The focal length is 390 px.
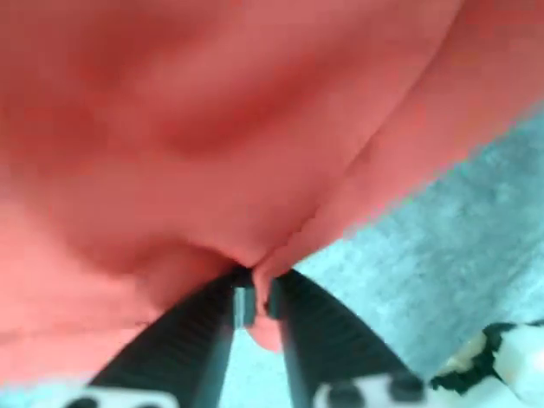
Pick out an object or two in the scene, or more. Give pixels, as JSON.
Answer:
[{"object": "red shirt", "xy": [214, 126]}]

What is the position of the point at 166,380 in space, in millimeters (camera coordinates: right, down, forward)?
(-22, 37, 82)

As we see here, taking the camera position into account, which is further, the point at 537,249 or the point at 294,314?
the point at 537,249

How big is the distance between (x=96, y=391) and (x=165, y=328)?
2.4 cm

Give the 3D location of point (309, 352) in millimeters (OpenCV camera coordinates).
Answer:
(8, 33, 90)

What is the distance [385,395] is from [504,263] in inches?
4.62

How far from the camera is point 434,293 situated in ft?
0.554

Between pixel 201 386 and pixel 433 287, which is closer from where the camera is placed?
pixel 201 386

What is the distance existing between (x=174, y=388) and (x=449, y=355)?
0.552 ft

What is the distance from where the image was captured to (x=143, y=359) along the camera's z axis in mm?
88

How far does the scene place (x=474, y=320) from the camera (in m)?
0.191

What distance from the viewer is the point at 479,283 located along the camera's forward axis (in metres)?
0.172

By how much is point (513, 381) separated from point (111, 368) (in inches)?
7.07

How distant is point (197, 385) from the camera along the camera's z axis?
0.081m

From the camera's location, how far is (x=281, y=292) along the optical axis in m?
0.114

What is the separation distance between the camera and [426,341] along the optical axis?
0.629ft

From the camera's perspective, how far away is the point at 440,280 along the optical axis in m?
0.164
